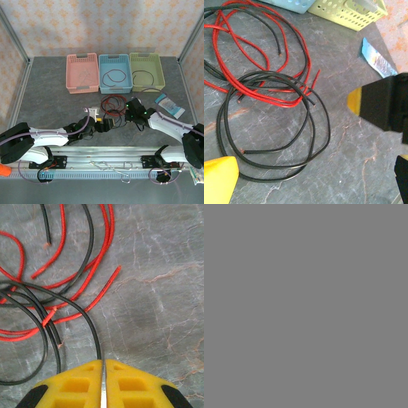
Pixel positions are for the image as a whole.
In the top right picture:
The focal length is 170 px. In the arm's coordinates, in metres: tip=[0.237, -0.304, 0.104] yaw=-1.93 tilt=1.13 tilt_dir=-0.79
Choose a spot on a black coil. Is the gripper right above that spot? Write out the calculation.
Black coil: pixel (271, 123)
Going straight down, the gripper lands at: (251, 177)
Error right in the picture ≈ 0.012 m
Error up in the picture ≈ 0.058 m
Picture right, in the arm's axes = (cos(yaw), sin(yaw)) = (cos(-1.93), sin(-1.93)) = (-0.352, -0.936)
Picture up, in the arm's axes = (-sin(yaw), cos(yaw)) = (0.936, -0.352)
Move = error right * picture right + error up * picture up = 0.012 * (-0.352, -0.936) + 0.058 * (0.936, -0.352) = (0.050, -0.032) m
Target = tip + move = (0.237, -0.304) + (0.050, -0.032) = (0.287, -0.336) m
Distance to move = sqrt(0.050^2 + (-0.032)^2) = 0.059 m
Lined up (within 0.02 m)? 0.059 >= 0.02, so no
